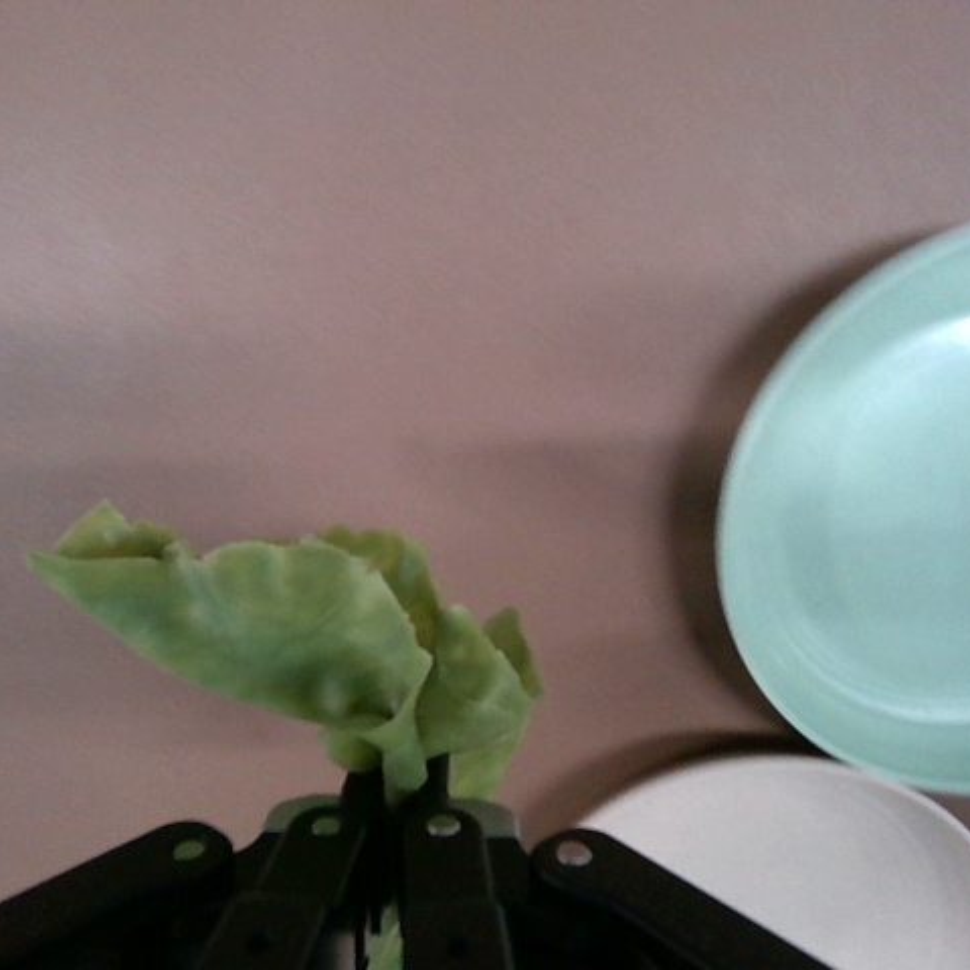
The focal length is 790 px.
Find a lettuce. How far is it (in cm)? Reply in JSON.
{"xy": [328, 631], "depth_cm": 12.9}
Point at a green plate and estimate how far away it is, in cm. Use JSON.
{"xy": [906, 526], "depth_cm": 27.8}
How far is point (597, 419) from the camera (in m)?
0.278
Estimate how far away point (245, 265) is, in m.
0.268
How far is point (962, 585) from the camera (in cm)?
28.3
